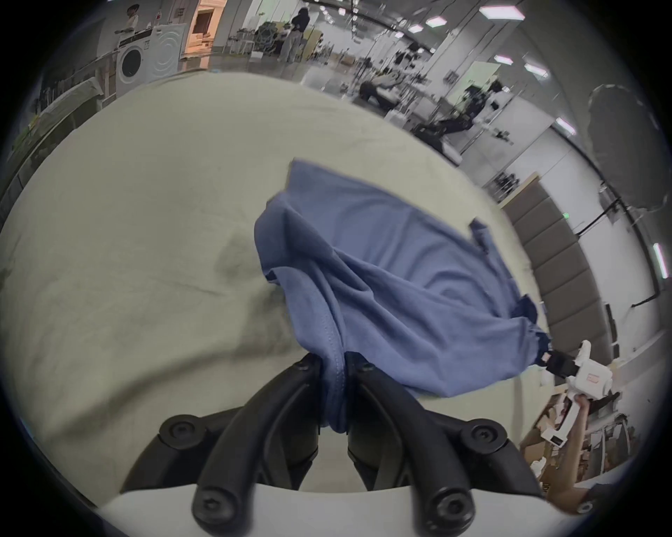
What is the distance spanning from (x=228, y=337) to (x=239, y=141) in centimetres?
29.6

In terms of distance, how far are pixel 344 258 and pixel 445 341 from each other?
0.158 metres

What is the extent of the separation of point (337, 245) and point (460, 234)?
31.5 centimetres

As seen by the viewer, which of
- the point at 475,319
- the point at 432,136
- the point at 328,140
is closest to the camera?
the point at 475,319

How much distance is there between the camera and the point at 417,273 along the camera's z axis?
0.242 metres

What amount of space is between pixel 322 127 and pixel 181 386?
51.0cm

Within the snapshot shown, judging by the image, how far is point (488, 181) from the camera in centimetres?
208.2

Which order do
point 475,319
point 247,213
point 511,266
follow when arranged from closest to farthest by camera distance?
1. point 247,213
2. point 475,319
3. point 511,266

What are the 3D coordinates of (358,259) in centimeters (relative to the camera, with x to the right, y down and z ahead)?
(2.2, -1.0, 20.0)

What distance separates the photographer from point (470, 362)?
0.213 metres

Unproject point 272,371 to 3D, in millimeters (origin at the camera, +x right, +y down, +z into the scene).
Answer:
(-52, 83, 141)

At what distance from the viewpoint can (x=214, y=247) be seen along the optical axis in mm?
167

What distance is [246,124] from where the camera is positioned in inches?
11.21

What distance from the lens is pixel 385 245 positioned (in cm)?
24.2

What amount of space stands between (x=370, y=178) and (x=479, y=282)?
0.935 feet

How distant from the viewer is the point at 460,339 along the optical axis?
22.2cm

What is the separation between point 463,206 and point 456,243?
0.289m

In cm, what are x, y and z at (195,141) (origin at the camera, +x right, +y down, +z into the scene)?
(-22.2, -20.3, 21.9)

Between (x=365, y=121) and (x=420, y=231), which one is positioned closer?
(x=420, y=231)

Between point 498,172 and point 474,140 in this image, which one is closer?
point 498,172

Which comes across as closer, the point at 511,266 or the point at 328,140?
the point at 328,140

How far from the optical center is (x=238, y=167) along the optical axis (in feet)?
0.745

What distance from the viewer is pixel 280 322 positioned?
0.163m
